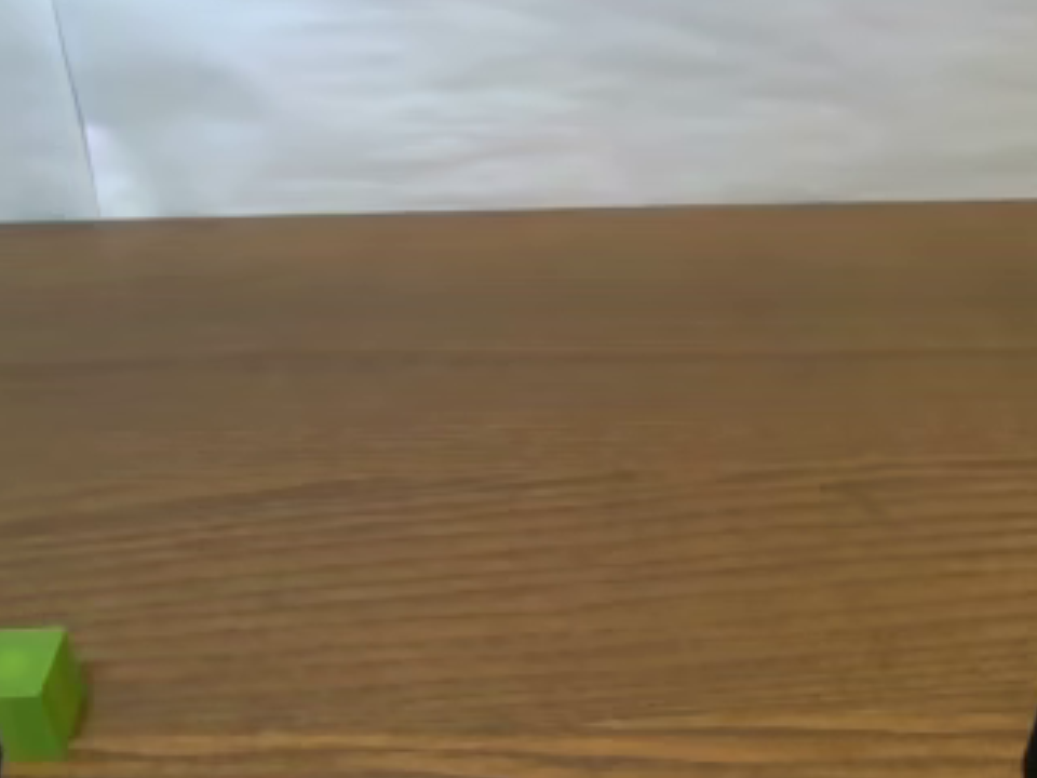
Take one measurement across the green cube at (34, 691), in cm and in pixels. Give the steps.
Actual size ≈ 3.9 cm
Edge pixels: (11, 630), (60, 758)
Apparent size = sqrt((60 - 11)^2 + (758 - 630)^2) = 137 px
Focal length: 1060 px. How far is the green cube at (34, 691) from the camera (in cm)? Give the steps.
Depth = focal length * actual size / apparent size = 1060 * 3.9 / 137 = 30.2 cm
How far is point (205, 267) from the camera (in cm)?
58.1
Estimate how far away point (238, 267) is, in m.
0.581
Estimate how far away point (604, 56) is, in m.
0.592
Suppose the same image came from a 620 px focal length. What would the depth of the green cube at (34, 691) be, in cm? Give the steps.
Depth = focal length * actual size / apparent size = 620 * 3.9 / 137 = 17.6 cm
